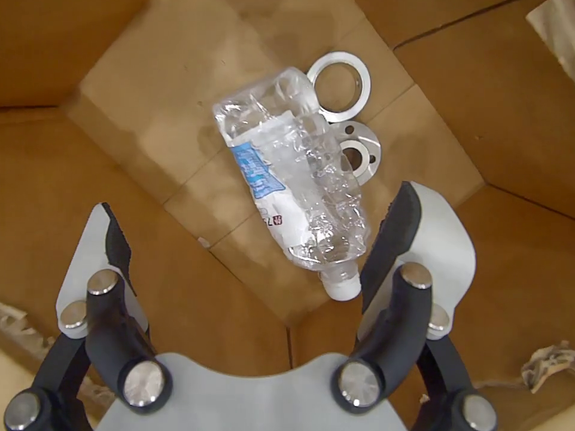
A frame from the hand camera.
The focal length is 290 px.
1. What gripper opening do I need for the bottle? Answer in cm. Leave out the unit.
7.3
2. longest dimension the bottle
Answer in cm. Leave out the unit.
18.3
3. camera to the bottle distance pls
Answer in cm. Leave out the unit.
20.1
